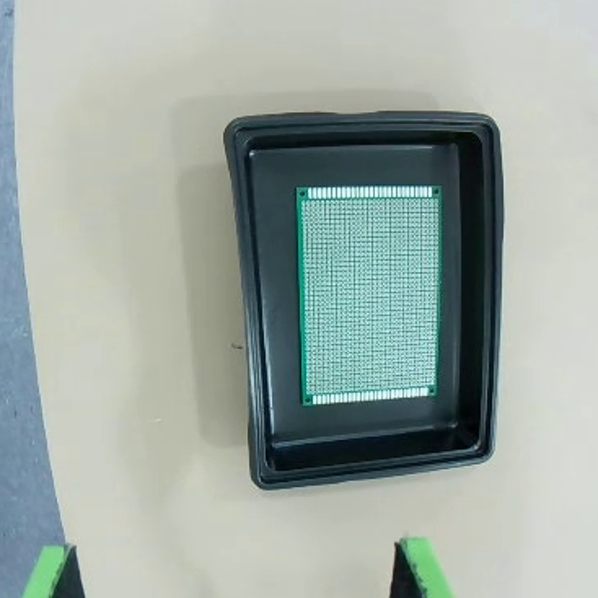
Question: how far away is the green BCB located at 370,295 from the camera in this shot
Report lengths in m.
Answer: About 0.31 metres

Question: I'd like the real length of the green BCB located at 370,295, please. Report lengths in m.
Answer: About 0.12 metres

